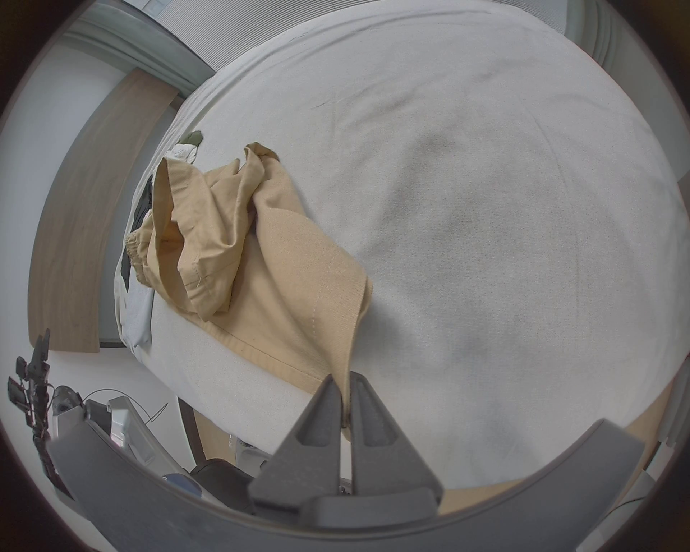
**Question:** Tell me how far into the scene the point at (253, 145) sits, measured from the camera. Roughly is fine.
**Answer:** The range from the camera to the point at (253, 145) is 17cm.

**Question:** dist the point at (280, 163) to the point at (415, 332)? Roughly is fine.
**Answer:** In the real scene, the point at (280, 163) and the point at (415, 332) are separated by 24cm, point to point.

**Question:** How far from the point at (495, 223) is the point at (424, 359)? Roughly is fine.
**Answer:** In the real scene, the point at (424, 359) and the point at (495, 223) are separated by 12cm, point to point.

